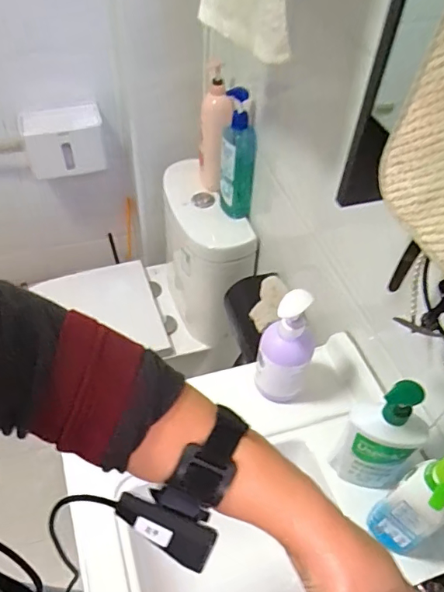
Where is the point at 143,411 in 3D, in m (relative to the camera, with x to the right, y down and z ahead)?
(-0.046, 0.069, 0.277)

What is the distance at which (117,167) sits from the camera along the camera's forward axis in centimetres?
136.6

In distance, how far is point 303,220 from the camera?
119.0 cm

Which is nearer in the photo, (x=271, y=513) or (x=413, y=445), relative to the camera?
(x=271, y=513)

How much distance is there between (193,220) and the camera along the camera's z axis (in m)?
1.20

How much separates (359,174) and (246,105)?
0.55 m

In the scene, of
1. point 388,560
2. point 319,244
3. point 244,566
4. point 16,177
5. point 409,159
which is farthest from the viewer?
point 16,177

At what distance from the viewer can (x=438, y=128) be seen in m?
0.37

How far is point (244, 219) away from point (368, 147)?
2.158 feet

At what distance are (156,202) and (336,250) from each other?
60.2 cm

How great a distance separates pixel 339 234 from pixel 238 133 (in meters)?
0.34

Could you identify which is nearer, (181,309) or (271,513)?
(271,513)

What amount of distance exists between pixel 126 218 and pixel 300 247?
2.050 ft

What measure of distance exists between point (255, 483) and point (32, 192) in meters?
1.32

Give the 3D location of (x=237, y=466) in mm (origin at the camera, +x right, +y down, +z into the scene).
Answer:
(10, 106, 286)

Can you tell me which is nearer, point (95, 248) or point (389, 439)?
point (389, 439)

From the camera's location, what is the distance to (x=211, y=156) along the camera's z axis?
1197 mm

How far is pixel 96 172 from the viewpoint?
1.37 metres

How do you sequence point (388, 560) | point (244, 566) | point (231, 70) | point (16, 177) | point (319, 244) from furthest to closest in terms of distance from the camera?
point (16, 177), point (319, 244), point (231, 70), point (244, 566), point (388, 560)

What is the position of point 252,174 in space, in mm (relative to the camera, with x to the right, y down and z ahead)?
(64, -253, 1085)

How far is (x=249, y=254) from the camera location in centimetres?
108.9

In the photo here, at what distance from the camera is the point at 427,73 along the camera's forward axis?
0.37 metres

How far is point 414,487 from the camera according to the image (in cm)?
51.3
